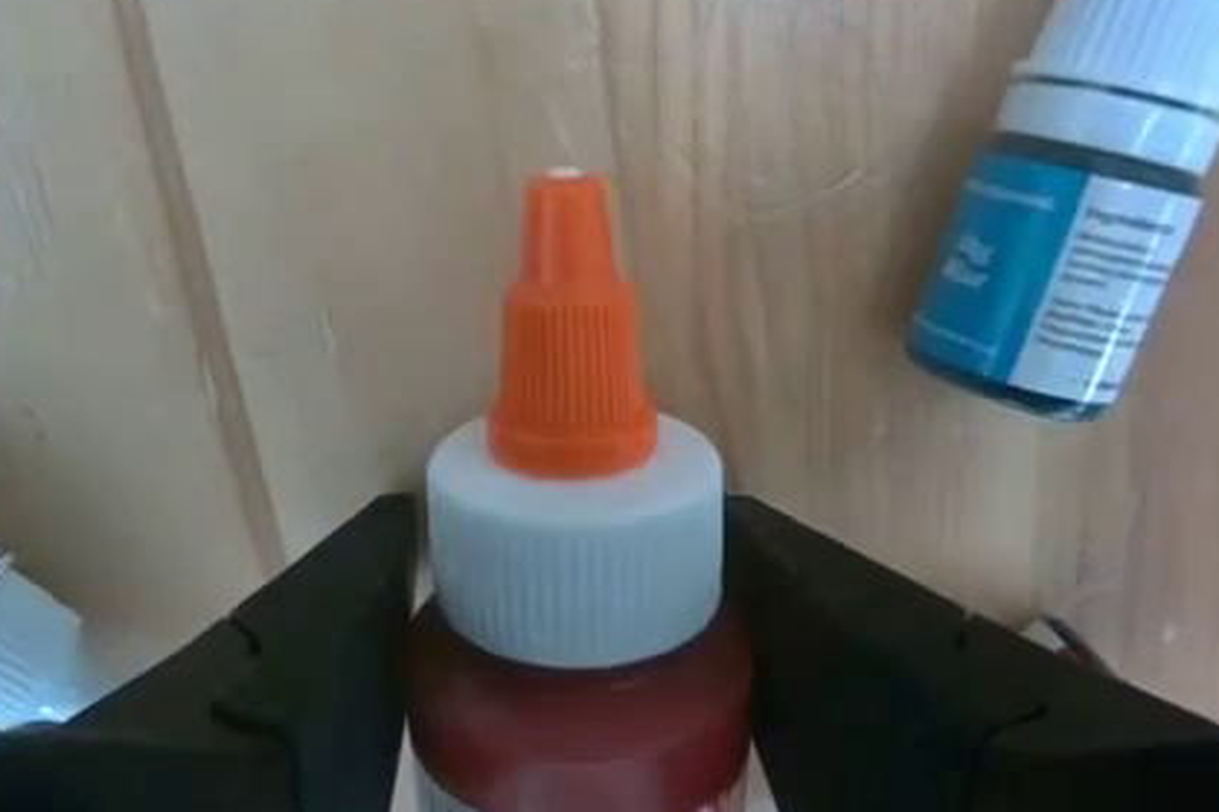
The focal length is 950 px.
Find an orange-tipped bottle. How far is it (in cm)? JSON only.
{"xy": [577, 708], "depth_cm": 8.3}
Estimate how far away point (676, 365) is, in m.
0.103
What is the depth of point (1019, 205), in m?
0.083
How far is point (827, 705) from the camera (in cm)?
7.8
